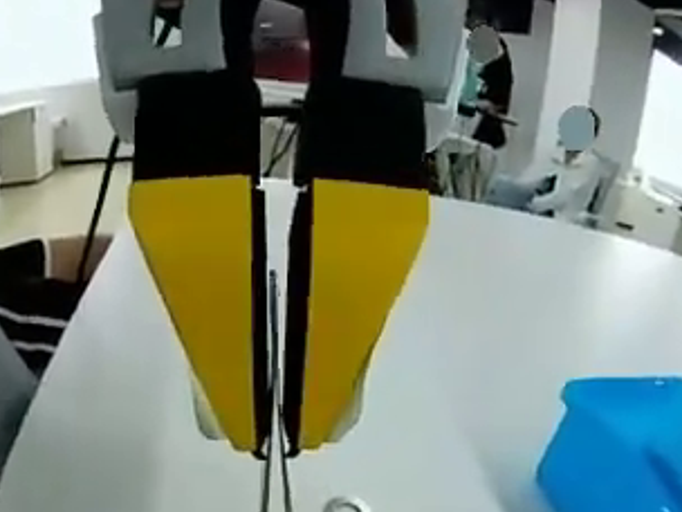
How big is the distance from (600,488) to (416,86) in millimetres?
172

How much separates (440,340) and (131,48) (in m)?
0.28

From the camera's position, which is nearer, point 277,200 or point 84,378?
point 84,378

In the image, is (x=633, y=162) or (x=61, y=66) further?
(x=633, y=162)

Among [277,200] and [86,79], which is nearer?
[277,200]

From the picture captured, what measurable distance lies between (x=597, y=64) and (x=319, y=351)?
4.58m

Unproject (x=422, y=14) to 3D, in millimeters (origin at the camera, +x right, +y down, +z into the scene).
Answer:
(18, -53, 92)

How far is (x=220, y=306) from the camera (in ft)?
0.24

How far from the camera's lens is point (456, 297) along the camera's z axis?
1.285ft

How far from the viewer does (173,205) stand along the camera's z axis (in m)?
0.07

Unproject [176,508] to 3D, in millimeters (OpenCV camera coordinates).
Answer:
(-63, 95, 155)

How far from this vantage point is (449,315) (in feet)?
1.18

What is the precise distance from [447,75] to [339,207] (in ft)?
0.12

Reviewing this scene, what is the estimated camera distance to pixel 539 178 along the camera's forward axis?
2.28 meters

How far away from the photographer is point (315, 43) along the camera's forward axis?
9.5cm

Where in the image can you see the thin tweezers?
(274, 504)

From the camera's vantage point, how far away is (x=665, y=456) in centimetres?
22.2

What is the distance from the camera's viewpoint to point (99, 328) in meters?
0.27
